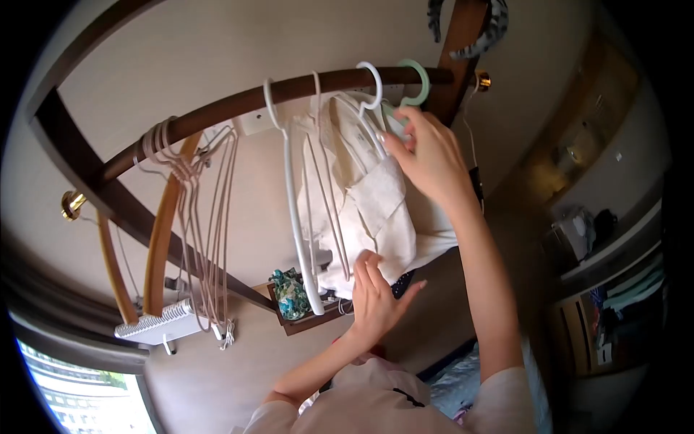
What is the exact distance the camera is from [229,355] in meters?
1.189

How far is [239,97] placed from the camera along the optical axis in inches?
7.69

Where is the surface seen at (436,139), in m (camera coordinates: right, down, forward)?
(0.101, -0.085, 0.204)

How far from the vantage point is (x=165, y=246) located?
0.712ft

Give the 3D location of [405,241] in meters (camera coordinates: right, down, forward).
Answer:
(0.101, 0.028, 0.322)

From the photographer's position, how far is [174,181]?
0.819 feet

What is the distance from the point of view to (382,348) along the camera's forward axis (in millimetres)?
1275

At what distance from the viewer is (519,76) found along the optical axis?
1472 millimetres

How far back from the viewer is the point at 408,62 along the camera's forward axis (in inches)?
9.93

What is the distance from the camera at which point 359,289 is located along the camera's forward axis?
0.340m

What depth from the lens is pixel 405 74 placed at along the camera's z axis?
0.250m
